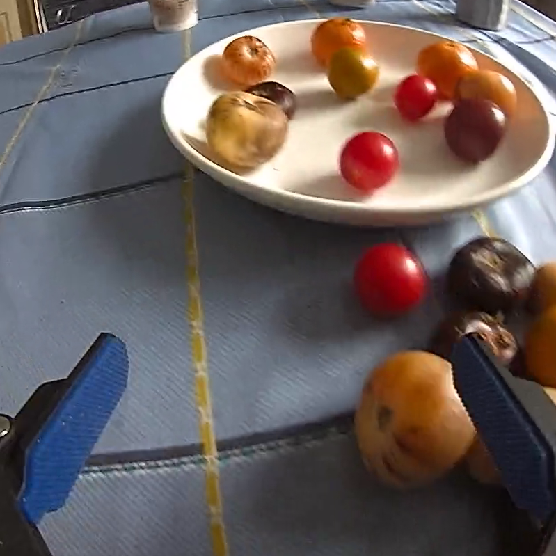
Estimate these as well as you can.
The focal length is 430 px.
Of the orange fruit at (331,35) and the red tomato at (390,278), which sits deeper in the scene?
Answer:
The orange fruit
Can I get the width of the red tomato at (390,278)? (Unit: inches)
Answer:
1.2 inches
